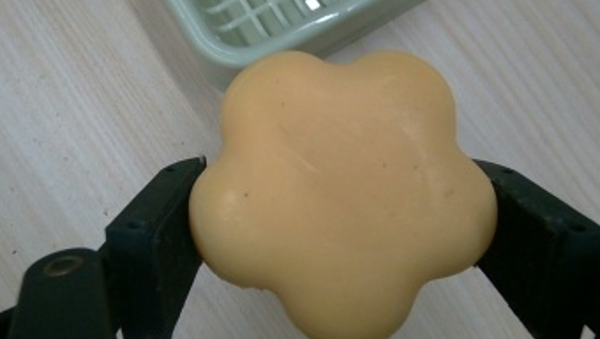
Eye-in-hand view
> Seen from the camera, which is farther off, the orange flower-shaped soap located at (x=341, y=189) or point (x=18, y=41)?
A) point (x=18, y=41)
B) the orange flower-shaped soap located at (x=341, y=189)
A)
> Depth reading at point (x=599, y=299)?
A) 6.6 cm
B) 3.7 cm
A)
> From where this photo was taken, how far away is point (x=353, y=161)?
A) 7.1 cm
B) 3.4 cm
A)
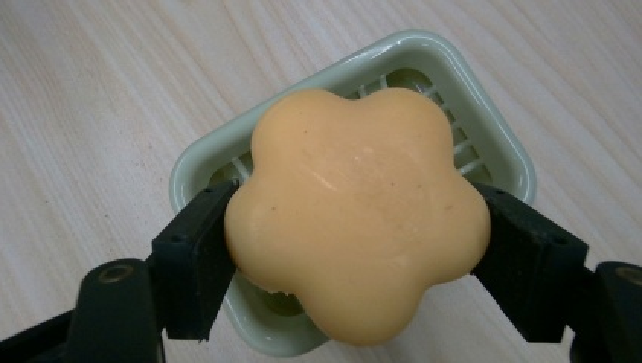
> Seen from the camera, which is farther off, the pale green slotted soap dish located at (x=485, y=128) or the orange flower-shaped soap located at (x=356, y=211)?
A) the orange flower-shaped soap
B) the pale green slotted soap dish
B)
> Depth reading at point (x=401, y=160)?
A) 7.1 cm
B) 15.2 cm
A)
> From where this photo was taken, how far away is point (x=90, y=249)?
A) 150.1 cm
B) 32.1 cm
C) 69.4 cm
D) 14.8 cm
D)
